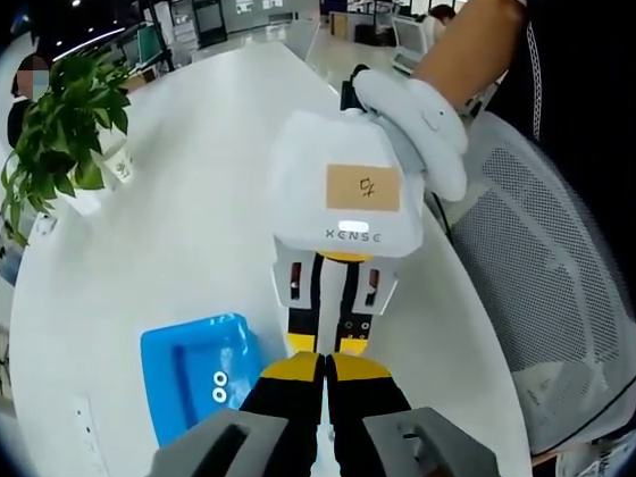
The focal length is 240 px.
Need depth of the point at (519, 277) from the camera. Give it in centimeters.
It's 21.9 centimeters away.

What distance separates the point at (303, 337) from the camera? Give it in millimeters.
168 millimeters or so.

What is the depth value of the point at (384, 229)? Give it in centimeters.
Roughly 8.0 centimeters.

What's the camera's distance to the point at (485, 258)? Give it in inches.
10.7 inches from the camera.

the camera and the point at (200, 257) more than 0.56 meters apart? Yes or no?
no

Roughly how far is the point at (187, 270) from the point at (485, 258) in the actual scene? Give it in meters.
The distance is about 0.401 meters.

